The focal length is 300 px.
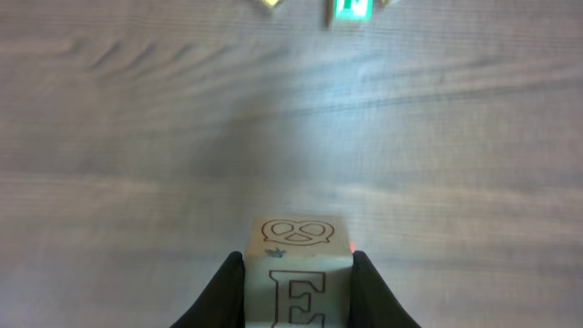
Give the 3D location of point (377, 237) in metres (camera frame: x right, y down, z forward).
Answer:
(0.083, 0.071, 0.289)

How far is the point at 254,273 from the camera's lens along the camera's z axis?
82 millimetres

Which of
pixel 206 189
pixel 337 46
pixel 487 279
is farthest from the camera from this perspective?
pixel 487 279

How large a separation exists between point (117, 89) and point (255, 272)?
0.248m

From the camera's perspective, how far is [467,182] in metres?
0.281

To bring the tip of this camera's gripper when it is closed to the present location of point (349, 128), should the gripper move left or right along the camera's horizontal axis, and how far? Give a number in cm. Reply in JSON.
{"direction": "right", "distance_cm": 5.2}

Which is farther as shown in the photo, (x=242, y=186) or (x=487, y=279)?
(x=487, y=279)

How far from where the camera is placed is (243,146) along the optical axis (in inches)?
10.63

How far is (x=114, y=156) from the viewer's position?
0.883 feet

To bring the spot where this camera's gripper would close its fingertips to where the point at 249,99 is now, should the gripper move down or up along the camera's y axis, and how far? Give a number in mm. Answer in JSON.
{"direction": "up", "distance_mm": 91}

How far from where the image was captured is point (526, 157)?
0.277m

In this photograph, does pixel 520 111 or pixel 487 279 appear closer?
pixel 520 111

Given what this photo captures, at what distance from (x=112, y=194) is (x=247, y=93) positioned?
15.8cm

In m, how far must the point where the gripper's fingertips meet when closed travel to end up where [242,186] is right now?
0.188

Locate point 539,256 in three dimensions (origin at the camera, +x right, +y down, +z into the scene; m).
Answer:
(0.250, 0.093, 0.296)

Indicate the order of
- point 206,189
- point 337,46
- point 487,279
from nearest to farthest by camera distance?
point 337,46
point 206,189
point 487,279

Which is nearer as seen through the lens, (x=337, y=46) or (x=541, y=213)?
(x=337, y=46)

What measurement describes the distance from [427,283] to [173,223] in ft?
0.852

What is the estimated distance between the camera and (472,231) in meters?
0.290

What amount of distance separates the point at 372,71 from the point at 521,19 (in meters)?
0.137

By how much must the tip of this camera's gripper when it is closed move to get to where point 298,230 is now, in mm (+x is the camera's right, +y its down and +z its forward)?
(3, -12, 5)

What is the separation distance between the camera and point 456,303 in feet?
0.997

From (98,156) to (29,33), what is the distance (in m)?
0.115

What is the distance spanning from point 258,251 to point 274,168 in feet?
0.628

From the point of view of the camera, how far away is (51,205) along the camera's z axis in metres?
0.276

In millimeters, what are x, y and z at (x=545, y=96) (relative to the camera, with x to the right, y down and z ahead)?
(231, -63, 267)

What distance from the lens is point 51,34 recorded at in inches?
9.83
